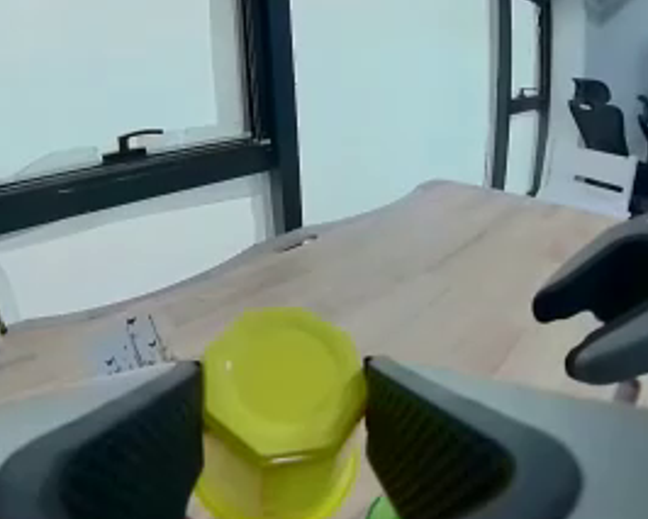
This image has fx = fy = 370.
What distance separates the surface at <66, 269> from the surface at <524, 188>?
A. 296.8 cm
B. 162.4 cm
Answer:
A.
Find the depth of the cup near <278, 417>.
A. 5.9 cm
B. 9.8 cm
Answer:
B.
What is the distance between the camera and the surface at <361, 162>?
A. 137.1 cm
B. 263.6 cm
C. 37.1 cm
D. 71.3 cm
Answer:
A.
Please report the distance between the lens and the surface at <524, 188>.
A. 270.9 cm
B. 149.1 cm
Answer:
A.
